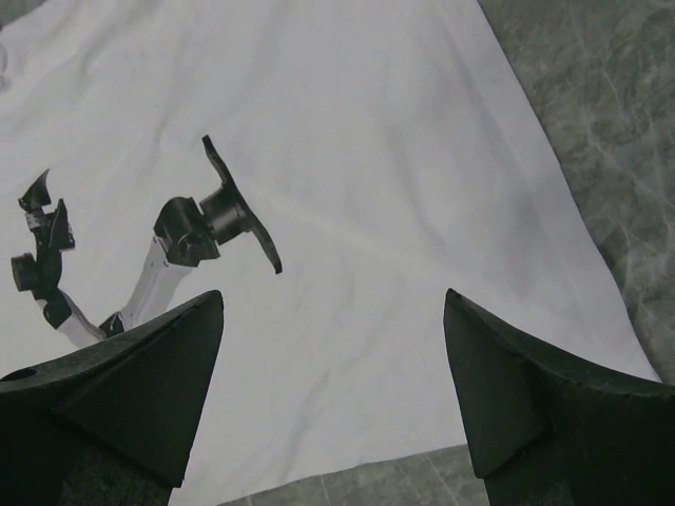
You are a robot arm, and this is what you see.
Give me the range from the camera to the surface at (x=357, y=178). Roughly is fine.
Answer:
11 inches
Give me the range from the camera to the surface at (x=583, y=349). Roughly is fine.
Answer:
10 inches
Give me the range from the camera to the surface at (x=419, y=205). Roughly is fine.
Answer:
11 inches
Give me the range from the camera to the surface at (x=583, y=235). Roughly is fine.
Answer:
9 inches
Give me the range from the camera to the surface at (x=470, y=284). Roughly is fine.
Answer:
10 inches
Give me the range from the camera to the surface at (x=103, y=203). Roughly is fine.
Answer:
15 inches
